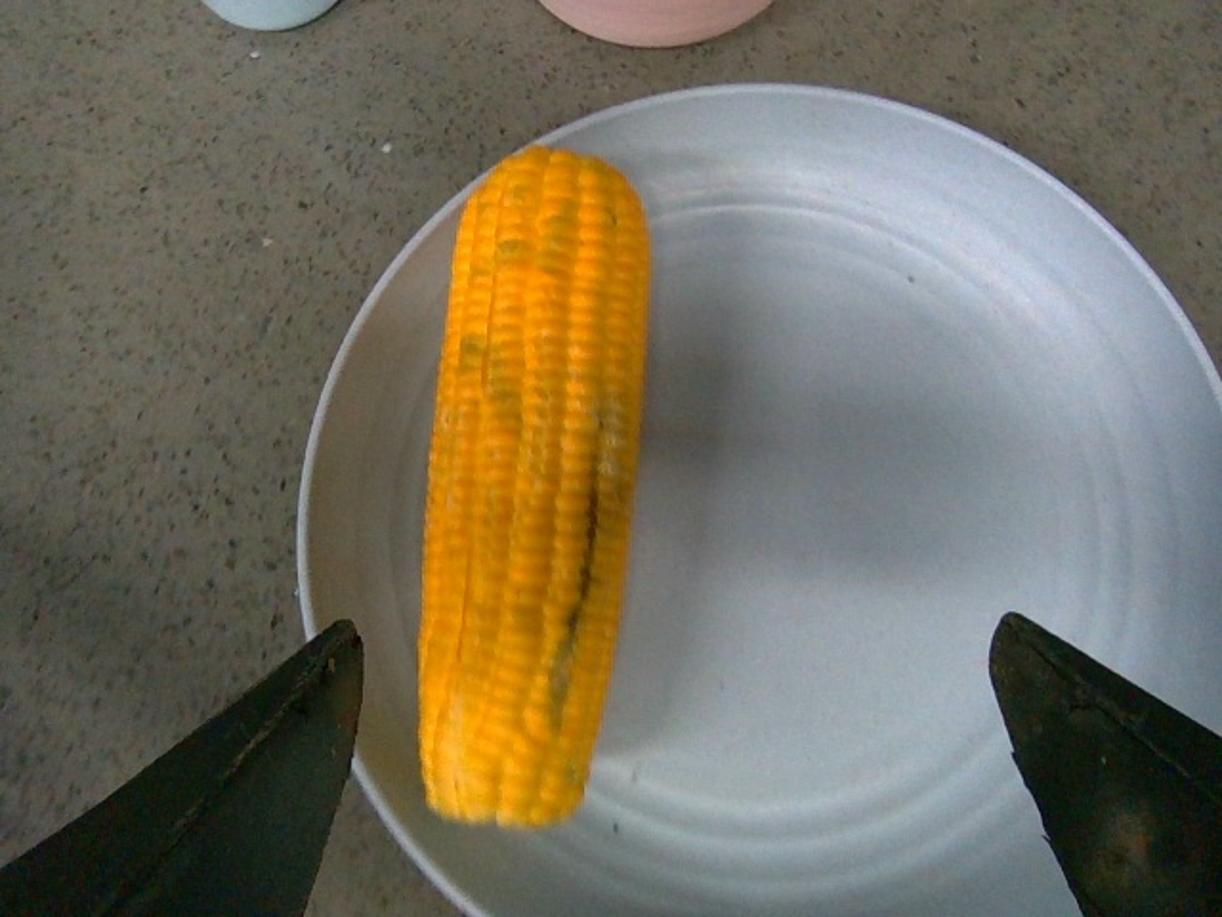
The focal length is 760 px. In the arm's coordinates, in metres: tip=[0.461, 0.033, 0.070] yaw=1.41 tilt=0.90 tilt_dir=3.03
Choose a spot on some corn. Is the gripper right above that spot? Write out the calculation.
Corn: pixel (541, 381)
Spot straight below the gripper: (662, 696)
Error right in the picture ≈ -0.026 m
Error up in the picture ≈ 0.060 m
Picture right, in the arm's axes = (cos(yaw), sin(yaw)) = (cos(1.41), sin(1.41)) = (0.160, 0.987)
Picture up, in the arm's axes = (-sin(yaw), cos(yaw)) = (-0.987, 0.160)
Move = error right × picture right + error up × picture up = -0.026 × (0.160, 0.987) + 0.060 × (-0.987, 0.160) = (-0.063, -0.016) m
New position = tip + move = (0.461, 0.033) + (-0.063, -0.016) = (0.398, 0.017) m
Distance to move = √((-0.063)² + (-0.016)²) = 0.065 m
Lined up (within 0.02 m)? 0.065 ≥ 0.02, so no
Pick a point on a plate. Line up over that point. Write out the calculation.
Plate: pixel (936, 405)
Spot straight below the gripper: (662, 696)
Error right in the picture ≈ 0.073 m
Error up in the picture ≈ 0.075 m
Picture right, in the arm's axes = (cos(yaw), sin(yaw)) = (cos(1.41), sin(1.41)) = (0.160, 0.987)
Picture up, in the arm's axes = (-sin(yaw), cos(yaw)) = (-0.987, 0.160)
Move = error right × picture right + error up × picture up = 0.073 × (0.160, 0.987) + 0.075 × (-0.987, 0.160) = (-0.062, 0.084) m
New position = tip + move = (0.461, 0.033) + (-0.062, 0.084) = (0.399, 0.117) m
Distance to move = √((-0.062)² + 0.084²) = 0.104 m
Already lined up (within 0.02 m)? 0.104 ≥ 0.02, so no
